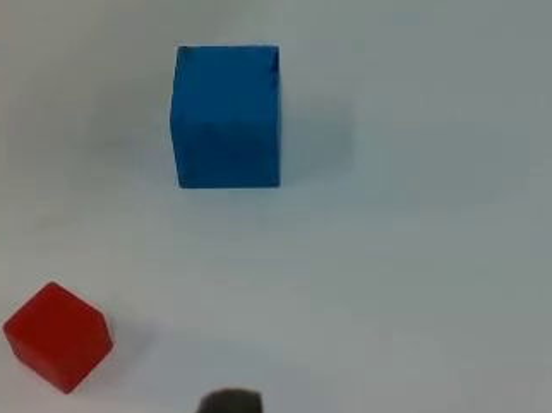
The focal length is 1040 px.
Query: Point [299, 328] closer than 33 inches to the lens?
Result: yes
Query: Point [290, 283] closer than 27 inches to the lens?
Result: yes
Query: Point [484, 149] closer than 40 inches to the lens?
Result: yes
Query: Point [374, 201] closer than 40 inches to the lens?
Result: yes
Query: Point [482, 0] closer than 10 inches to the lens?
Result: no
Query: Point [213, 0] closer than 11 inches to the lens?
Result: no
